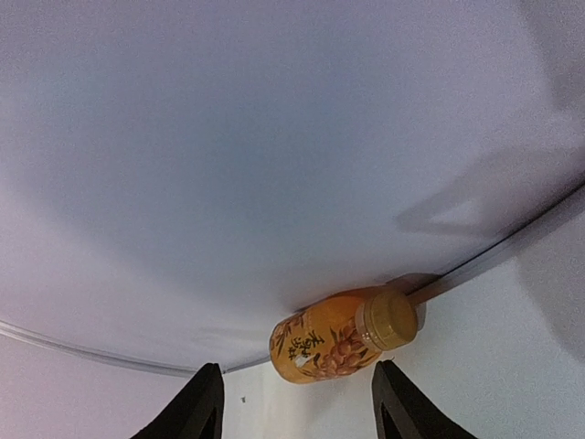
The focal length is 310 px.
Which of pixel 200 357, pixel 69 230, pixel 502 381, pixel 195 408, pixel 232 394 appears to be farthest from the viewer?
pixel 232 394

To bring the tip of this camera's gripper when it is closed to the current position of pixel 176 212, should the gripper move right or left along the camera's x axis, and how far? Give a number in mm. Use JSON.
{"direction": "left", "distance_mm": 54}

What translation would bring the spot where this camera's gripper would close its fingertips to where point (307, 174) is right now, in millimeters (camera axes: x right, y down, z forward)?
(4, -69, 22)

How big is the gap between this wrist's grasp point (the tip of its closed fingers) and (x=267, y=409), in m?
0.383

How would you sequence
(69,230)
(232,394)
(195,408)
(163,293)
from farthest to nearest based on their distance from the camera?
(232,394)
(163,293)
(69,230)
(195,408)

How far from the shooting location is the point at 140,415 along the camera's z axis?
608 millimetres

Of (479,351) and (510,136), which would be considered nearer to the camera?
(510,136)

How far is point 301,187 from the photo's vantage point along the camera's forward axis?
0.402ft

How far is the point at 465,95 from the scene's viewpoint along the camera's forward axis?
83 mm

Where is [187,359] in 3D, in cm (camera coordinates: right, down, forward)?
(-21.2, 28.2, 55.5)

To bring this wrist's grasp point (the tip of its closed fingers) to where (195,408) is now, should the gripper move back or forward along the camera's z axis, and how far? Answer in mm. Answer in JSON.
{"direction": "back", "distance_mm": 27}

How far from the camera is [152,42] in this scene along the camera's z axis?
69 millimetres

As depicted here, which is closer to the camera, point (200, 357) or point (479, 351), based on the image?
point (479, 351)

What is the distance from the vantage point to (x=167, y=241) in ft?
0.517

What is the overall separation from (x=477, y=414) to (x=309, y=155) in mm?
172

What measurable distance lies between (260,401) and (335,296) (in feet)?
1.048

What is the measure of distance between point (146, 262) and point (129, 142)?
0.341 ft

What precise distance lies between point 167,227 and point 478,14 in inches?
6.00

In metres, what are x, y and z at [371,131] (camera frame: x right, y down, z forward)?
(0.026, -0.029, 0.098)

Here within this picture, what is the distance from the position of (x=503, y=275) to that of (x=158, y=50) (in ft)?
0.632

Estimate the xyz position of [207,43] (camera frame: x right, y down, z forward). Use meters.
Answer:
(-0.023, -0.046, 0.071)

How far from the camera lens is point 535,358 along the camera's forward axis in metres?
0.116

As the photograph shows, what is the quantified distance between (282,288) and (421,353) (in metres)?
0.109

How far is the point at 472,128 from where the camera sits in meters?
0.094

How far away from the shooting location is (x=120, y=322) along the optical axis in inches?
12.79

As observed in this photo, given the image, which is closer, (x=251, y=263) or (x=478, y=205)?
(x=478, y=205)

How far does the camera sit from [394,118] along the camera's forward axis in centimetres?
9.3
